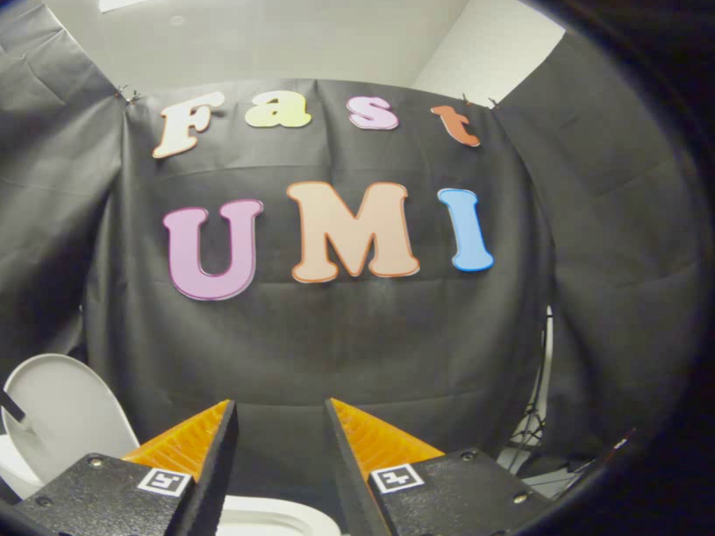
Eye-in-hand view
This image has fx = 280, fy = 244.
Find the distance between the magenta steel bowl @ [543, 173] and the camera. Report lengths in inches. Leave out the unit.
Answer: magenta steel bowl not found
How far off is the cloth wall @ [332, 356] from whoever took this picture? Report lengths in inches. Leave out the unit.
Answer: 24.6
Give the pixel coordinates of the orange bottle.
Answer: orange bottle not visible
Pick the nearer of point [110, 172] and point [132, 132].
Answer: point [110, 172]
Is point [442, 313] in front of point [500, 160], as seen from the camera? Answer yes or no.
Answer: yes
